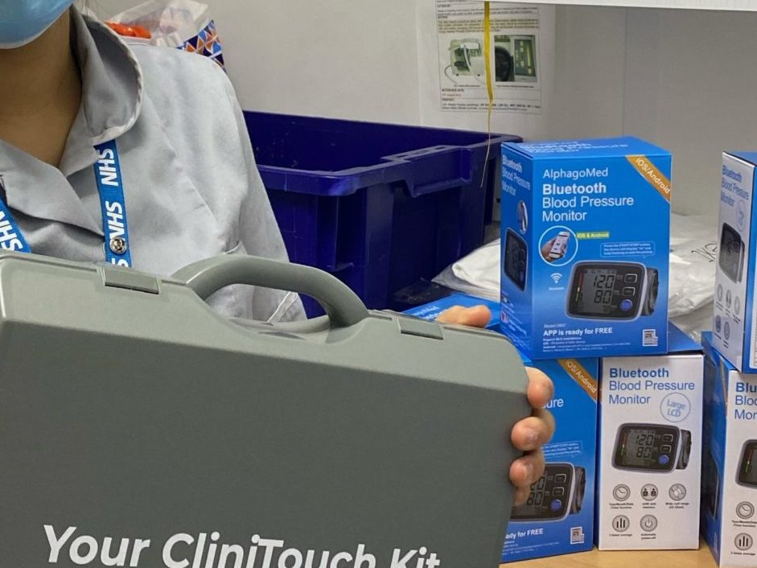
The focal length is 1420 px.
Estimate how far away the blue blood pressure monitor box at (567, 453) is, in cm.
143.8
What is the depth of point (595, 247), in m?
1.39
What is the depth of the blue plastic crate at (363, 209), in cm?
183.6
